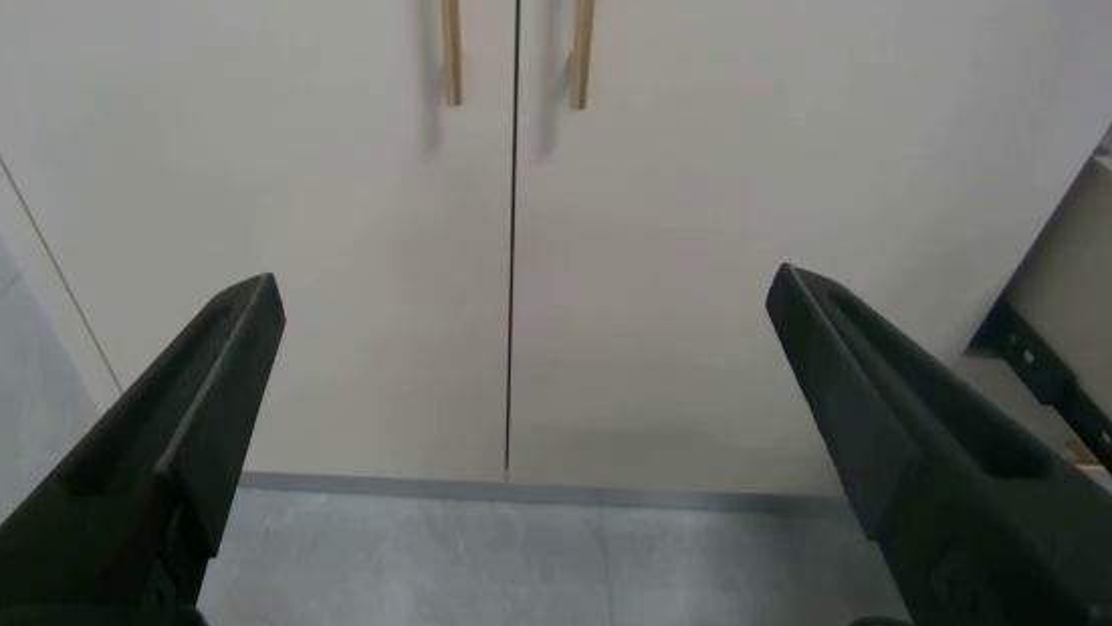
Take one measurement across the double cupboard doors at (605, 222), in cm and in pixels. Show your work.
Real size ≈ 80.2 cm
Endpoints: (35, 222), (1042, 222)
Size in pixels = 1042 - 35 = 1007 px
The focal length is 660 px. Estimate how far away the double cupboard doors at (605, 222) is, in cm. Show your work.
Distance from the camera = focal length × real size / size in pixels = 660 × 80.2 / 1007 = 52.6 cm
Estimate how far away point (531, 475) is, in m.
0.729
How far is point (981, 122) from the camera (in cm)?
44.6
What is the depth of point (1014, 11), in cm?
39.7
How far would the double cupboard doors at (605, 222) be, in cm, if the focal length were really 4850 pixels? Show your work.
Distance from the camera = focal length × real size / size in pixels = 4850 × 80.2 / 1007 = 386.3 cm
